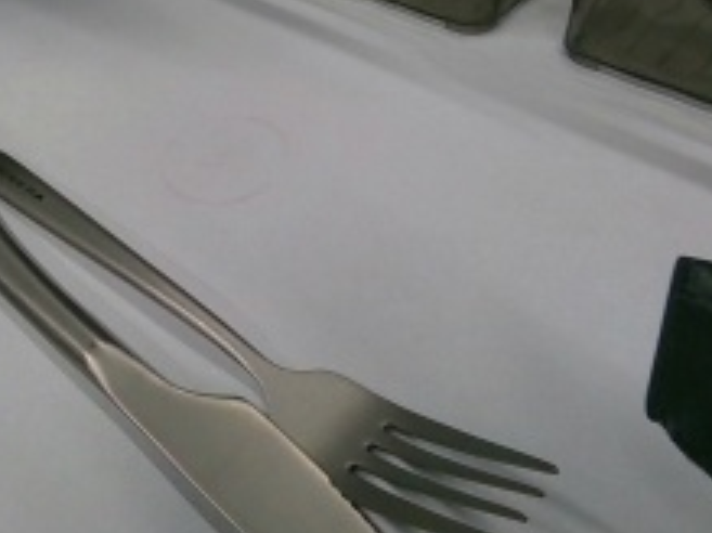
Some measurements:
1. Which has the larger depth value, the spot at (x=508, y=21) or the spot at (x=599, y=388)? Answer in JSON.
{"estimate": "spot at (x=508, y=21)"}
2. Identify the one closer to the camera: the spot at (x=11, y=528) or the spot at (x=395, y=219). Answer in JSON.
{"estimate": "spot at (x=11, y=528)"}
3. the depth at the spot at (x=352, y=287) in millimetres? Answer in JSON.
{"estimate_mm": 180}
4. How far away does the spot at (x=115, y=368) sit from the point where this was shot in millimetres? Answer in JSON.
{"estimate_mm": 164}
